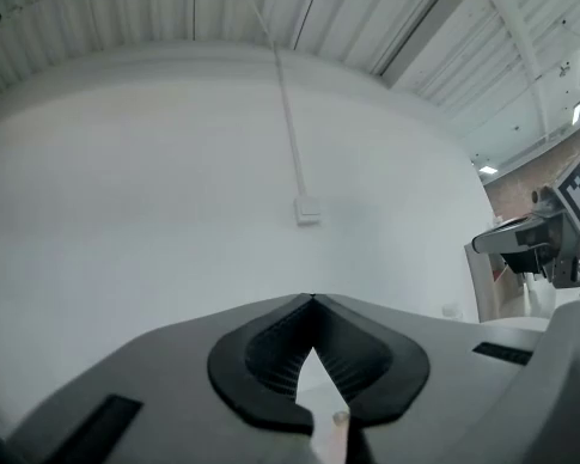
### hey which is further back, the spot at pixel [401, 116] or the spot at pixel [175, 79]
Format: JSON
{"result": "spot at pixel [401, 116]"}

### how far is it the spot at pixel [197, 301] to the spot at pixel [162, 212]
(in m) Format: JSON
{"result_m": 0.296}

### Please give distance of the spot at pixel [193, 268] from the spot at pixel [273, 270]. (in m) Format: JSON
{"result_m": 0.240}

